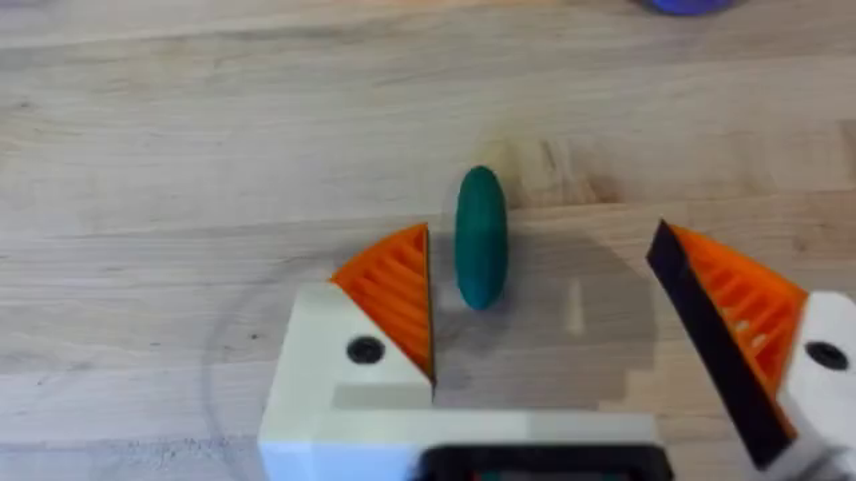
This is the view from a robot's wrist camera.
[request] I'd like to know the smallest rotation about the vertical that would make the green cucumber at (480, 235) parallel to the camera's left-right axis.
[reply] 90°.
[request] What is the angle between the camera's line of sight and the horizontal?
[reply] 85°.
